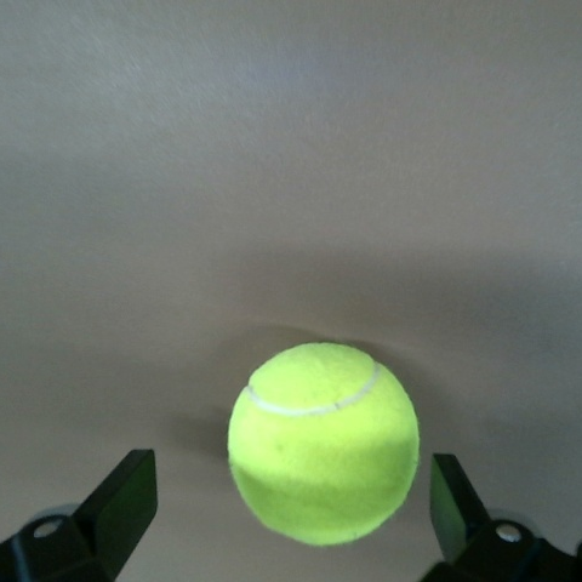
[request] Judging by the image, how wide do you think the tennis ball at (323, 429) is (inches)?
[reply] 2.6 inches.
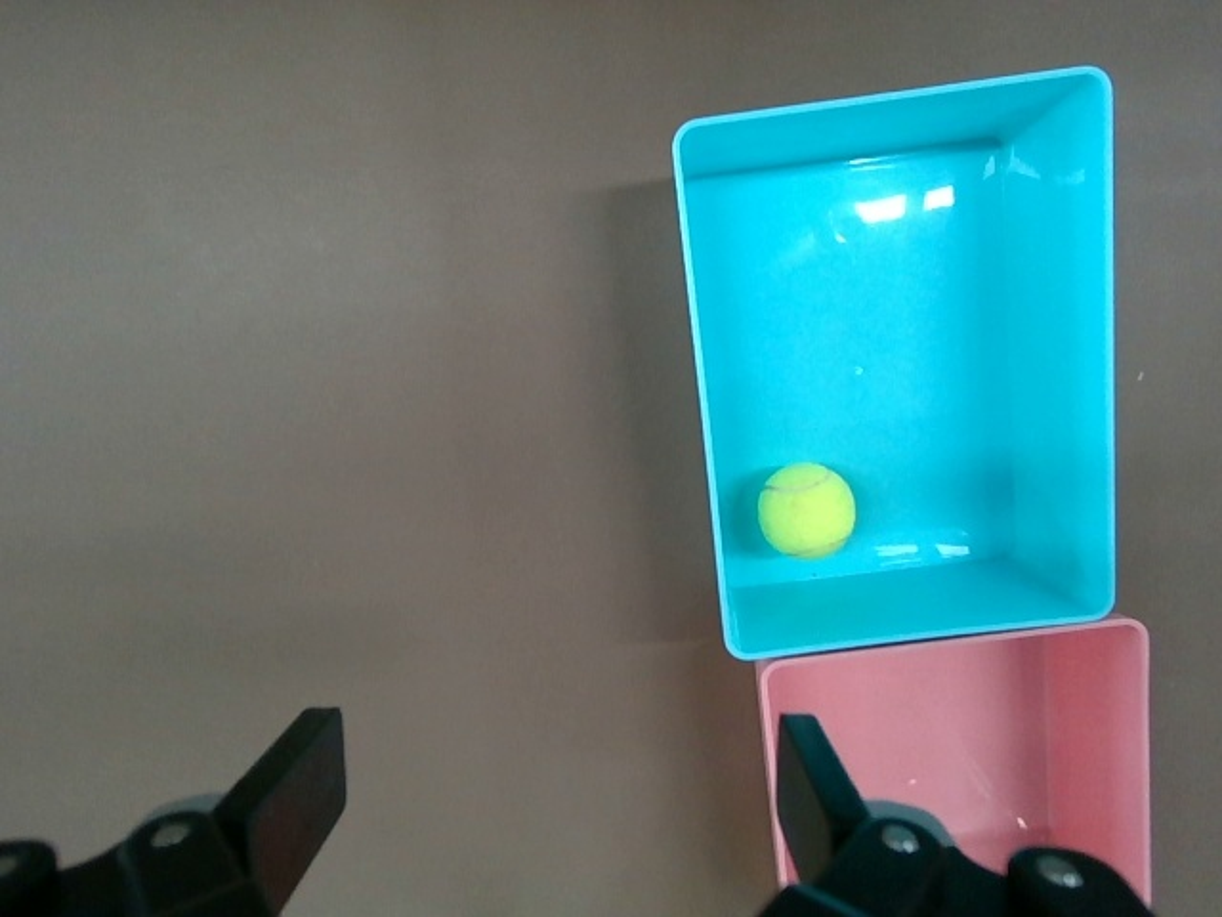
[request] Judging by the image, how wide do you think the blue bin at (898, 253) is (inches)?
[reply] 10.0 inches.
